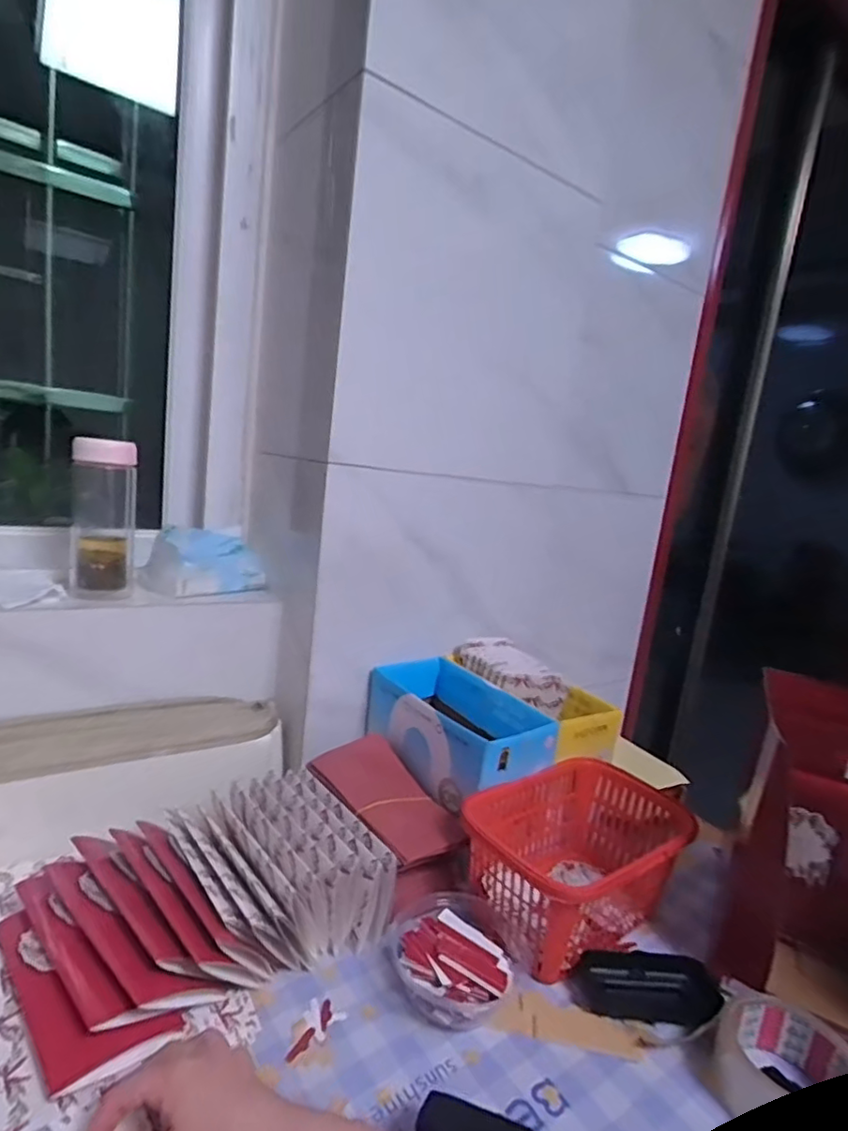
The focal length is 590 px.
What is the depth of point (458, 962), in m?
0.484
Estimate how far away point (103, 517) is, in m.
0.662
